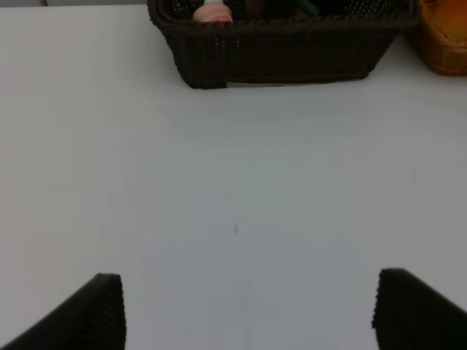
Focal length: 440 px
Give the fingertip-relative position of the dark basket near column 284, row 51, gripper frame.
Options: right: 0.053 m, up: 0.009 m, forward: 0.422 m | left: 0.053 m, up: 0.009 m, forward: 0.422 m
right: 0.053 m, up: 0.009 m, forward: 0.422 m
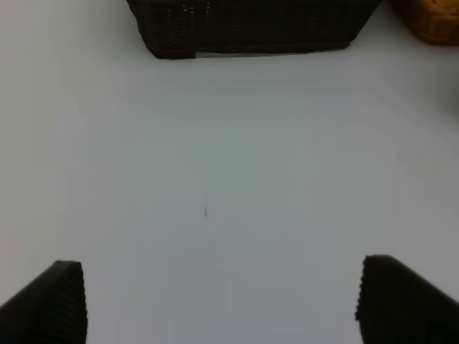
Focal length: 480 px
Give the fingertip-relative position of the dark brown basket near column 252, row 19, gripper frame.
Options: left: 0.045 m, up: 0.008 m, forward: 0.422 m | right: 0.045 m, up: 0.008 m, forward: 0.422 m
right: 0.045 m, up: 0.008 m, forward: 0.422 m
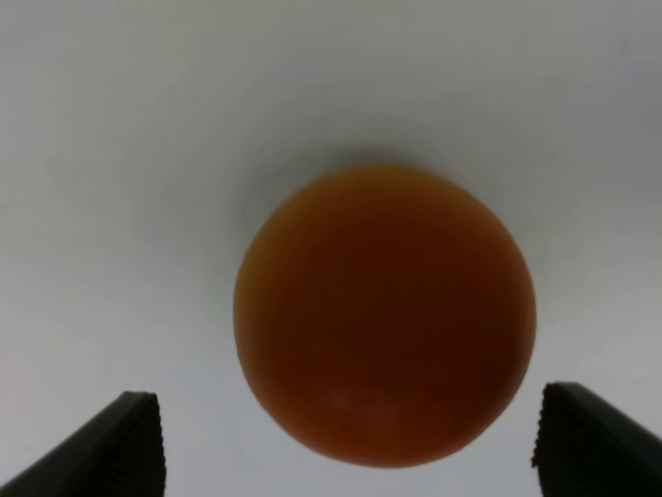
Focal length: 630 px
Give the fingertip-relative position of the fruit near column 385, row 322, gripper frame.
Options: right: 0.005 m, down: 0.021 m, back: 0.004 m | right: 0.005 m, up: 0.021 m, back: 0.004 m
right: 0.005 m, up: 0.021 m, back: 0.004 m
